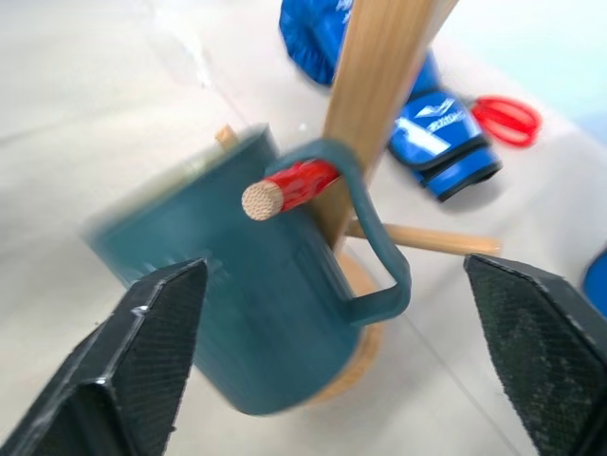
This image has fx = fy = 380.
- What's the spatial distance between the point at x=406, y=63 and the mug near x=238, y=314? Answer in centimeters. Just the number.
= 9.4
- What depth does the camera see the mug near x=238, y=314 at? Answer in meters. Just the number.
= 0.128
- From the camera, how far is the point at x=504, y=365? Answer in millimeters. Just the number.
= 82
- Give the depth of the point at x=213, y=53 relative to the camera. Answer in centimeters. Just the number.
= 41.7
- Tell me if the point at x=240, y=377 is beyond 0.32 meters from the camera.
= no
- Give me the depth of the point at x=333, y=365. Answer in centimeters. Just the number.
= 15.0
